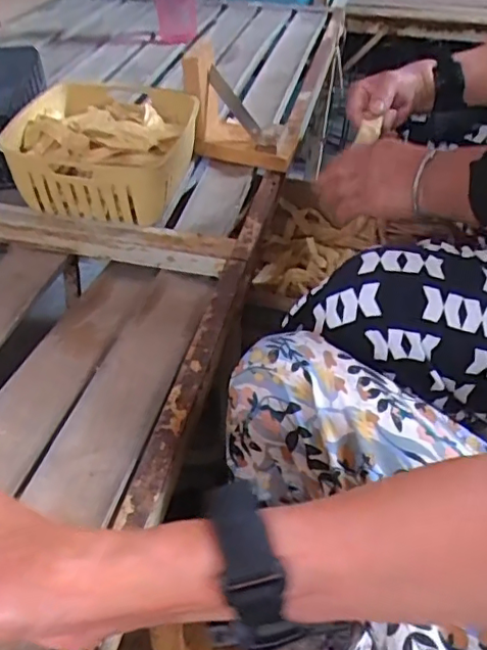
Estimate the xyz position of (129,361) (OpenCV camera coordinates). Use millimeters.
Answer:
(-92, 29, 482)

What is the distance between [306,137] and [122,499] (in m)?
1.174

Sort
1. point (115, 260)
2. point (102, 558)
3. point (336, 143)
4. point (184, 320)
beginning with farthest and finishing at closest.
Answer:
point (336, 143), point (115, 260), point (184, 320), point (102, 558)

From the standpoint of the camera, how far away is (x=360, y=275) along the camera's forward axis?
45.3 centimetres

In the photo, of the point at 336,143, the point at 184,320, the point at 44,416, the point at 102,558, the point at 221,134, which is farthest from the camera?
the point at 336,143

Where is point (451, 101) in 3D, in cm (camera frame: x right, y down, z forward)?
(25.2, -27.0, 73.1)

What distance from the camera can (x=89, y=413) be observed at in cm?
43.8

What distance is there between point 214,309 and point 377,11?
1048 millimetres

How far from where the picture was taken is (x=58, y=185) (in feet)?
1.999

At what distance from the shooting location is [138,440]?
0.420 metres

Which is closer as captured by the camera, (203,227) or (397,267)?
(397,267)

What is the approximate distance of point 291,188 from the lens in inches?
36.88

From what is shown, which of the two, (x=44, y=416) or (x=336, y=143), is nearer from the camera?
(x=44, y=416)

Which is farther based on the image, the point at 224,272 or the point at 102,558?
the point at 224,272

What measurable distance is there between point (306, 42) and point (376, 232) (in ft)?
1.190

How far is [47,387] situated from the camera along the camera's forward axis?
0.464m

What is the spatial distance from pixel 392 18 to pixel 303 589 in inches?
54.01

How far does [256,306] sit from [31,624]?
519 mm

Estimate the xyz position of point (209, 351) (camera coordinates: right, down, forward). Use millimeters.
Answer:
(-28, 22, 498)

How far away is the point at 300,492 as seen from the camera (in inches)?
14.85

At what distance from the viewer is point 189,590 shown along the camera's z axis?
235 mm

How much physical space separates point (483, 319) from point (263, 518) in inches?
10.50

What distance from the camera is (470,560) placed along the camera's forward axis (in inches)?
9.38
